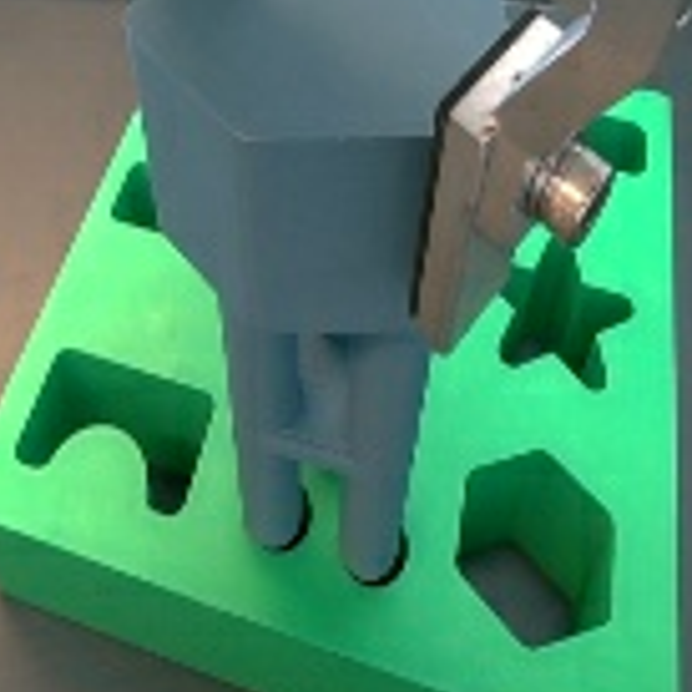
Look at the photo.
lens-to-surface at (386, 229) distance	145 mm
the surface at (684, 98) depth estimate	442 mm
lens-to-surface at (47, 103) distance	415 mm
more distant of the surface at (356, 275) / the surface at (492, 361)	the surface at (492, 361)
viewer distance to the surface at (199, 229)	159 mm
